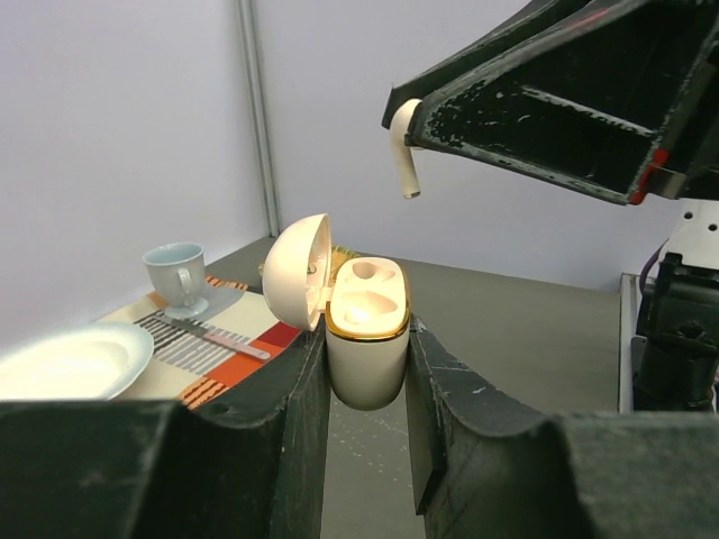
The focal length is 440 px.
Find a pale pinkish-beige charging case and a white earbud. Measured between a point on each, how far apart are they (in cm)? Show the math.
Pale pinkish-beige charging case: at (365, 308), depth ≈ 12.3 cm
White earbud: at (400, 120), depth ≈ 13.7 cm
Gap in the image plane ≈ 5.8 cm
Depth gap = 13.7 − 12.3 = 1.4 cm
Straight-line distance = √(gap in the image plane² + depth gap²) = √(5.8² + 1.4²) = 6.0 cm
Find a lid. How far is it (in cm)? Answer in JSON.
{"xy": [298, 264], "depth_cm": 11.4}
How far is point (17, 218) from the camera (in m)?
0.587
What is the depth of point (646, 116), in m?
0.142
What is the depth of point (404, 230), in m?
0.875
